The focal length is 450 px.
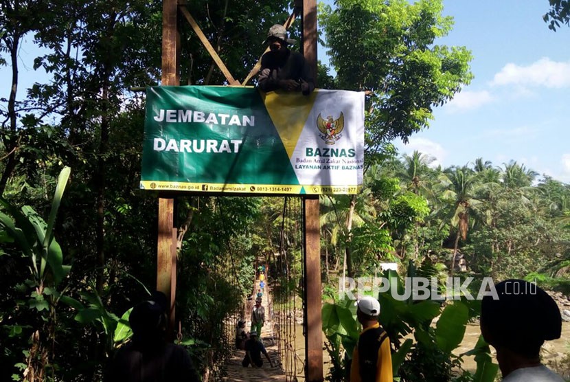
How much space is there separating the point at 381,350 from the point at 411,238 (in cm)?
2873

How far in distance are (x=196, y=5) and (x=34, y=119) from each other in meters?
3.32

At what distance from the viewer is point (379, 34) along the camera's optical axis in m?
15.7

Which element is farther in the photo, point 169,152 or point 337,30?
point 337,30

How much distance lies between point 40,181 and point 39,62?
1.96 m

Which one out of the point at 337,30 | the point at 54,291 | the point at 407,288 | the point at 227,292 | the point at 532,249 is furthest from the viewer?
the point at 532,249

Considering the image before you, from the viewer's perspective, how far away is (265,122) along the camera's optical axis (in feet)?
14.0

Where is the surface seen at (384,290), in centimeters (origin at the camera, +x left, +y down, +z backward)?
(-112, 112, -498)

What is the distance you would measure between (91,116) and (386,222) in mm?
14289

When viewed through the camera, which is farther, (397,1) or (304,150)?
(397,1)

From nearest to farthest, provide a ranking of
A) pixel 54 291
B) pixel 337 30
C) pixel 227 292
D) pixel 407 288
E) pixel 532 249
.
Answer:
pixel 54 291 < pixel 407 288 < pixel 227 292 < pixel 337 30 < pixel 532 249

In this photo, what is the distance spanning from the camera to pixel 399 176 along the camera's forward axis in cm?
3106

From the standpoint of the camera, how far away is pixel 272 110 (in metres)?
4.27

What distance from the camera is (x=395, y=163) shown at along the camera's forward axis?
3553 cm

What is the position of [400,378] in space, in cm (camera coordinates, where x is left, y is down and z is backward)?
(-116, 188, -445)

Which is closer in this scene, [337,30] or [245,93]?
[245,93]

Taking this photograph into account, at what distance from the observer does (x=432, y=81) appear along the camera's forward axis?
16.5 meters

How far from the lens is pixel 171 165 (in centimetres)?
417

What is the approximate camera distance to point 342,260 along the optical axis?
25000 mm

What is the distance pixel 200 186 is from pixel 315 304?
1.54m

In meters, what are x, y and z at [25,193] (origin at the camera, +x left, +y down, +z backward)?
(3.39, 0.03, -5.80)

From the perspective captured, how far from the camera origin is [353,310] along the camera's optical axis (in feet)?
17.2

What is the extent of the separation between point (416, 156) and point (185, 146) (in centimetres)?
2719
